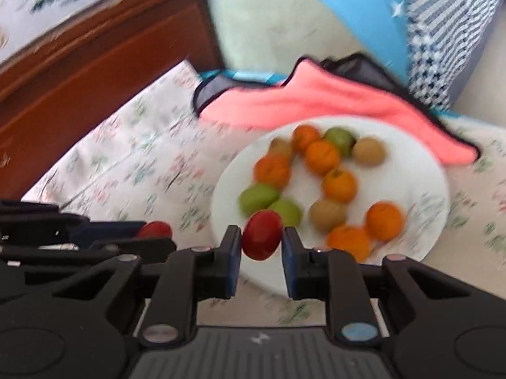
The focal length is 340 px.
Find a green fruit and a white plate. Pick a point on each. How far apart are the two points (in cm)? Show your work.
Green fruit: pixel (260, 196), depth ≈ 27.6 cm
White plate: pixel (411, 178), depth ≈ 27.5 cm
Offset across the image ≈ 13.4 cm
Depth offset = 27.6 - 27.5 = 0.1 cm
Total distance = √(offset across the image² + depth offset²) = √(13.4² + 0.1²) = 13.4 cm
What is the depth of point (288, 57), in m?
0.481
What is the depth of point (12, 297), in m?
0.090
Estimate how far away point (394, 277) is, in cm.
7.7
